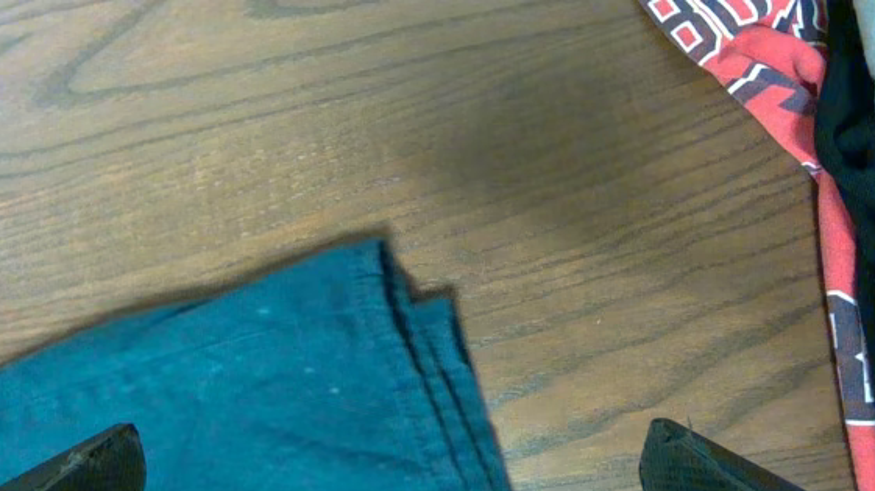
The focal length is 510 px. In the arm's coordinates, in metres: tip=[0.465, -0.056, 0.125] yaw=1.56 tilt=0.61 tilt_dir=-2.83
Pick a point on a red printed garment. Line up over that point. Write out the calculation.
Red printed garment: at (752, 39)
Where the gripper would land: (454, 402)
Gap right in the picture ≈ 0.119 m
Gap up in the picture ≈ 0.143 m
Picture right, in the arm's axes = (cos(yaw), sin(yaw)) = (cos(1.56), sin(1.56)) = (0.011, 1.000)
Picture up, in the arm's axes = (-sin(yaw), cos(yaw)) = (-1.000, 0.011)
Move = gap right * picture right + gap up * picture up = 0.119 * (0.011, 1.000) + 0.143 * (-1.000, 0.011) = (-0.142, 0.121) m
Target = tip + move = (0.465, -0.056) + (-0.142, 0.121) = (0.323, 0.065) m
Length of the move = sqrt((-0.142)^2 + 0.121^2) = 0.187 m
Lined up to begin with (within 0.02 m)? 0.187 >= 0.02, so no
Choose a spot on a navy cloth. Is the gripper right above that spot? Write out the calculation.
Navy cloth: at (290, 384)
Where the gripper would land: (454, 402)
Gap right in the picture ≈ -0.078 m
Gap up in the picture ≈ 0.006 m
Picture right, in the arm's axes = (cos(yaw), sin(yaw)) = (cos(1.56), sin(1.56)) = (0.011, 1.000)
Picture up, in the arm's axes = (-sin(yaw), cos(yaw)) = (-1.000, 0.011)
Move = gap right * picture right + gap up * picture up = -0.078 * (0.011, 1.000) + 0.006 * (-1.000, 0.011) = (-0.007, -0.078) m
Target = tip + move = (0.465, -0.056) + (-0.007, -0.078) = (0.458, -0.134) m
Length of the move = sqrt((-0.007)^2 + (-0.078)^2) = 0.078 m
Lined up (within 0.02 m)? 0.078 >= 0.02, so no
